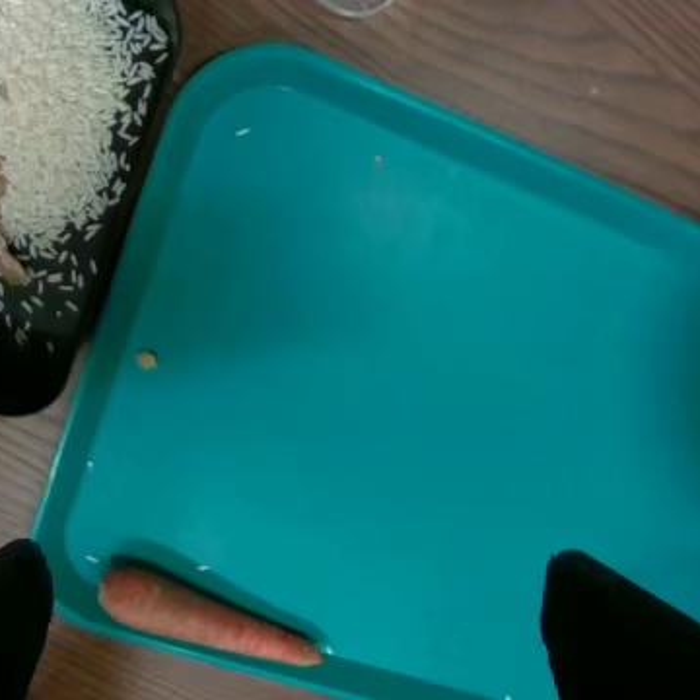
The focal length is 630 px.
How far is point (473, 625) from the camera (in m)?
0.36
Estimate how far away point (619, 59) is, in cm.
28.1
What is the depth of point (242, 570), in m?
0.34
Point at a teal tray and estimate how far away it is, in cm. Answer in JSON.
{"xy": [494, 376], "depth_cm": 31.8}
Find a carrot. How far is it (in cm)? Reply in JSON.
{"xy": [148, 601], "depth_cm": 31.4}
